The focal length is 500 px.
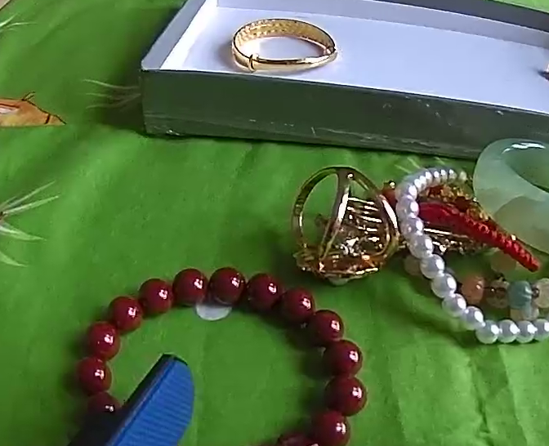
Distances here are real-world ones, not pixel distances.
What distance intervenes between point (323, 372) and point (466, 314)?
0.158ft

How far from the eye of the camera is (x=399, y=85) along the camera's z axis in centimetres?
26.8

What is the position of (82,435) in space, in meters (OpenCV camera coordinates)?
(-0.038, 0.038, 0.083)

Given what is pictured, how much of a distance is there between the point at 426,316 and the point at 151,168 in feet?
0.416

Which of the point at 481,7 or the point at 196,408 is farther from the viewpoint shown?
the point at 481,7

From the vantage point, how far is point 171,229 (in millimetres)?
187

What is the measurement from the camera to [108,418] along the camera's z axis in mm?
88

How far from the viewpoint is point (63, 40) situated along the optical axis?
0.304 m

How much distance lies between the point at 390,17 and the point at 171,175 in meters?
0.221

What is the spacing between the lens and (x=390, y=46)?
1.004 ft

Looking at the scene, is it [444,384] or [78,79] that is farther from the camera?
[78,79]

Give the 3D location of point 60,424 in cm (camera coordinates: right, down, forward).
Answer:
(-6.6, 5.7, 13.0)

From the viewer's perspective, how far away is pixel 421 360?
0.486ft

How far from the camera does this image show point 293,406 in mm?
138

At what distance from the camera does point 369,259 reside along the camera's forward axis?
15.9 cm

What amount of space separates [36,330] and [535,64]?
1.117 ft

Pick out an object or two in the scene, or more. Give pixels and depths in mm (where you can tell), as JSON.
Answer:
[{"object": "red bead bracelet", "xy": [229, 377]}, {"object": "gold bangle", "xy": [286, 48]}, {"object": "gold openwork ornament", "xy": [347, 226], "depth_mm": 163}, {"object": "grey tray", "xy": [400, 128], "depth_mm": 218}, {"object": "pearl strand", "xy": [442, 284]}]

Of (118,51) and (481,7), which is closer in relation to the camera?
(118,51)
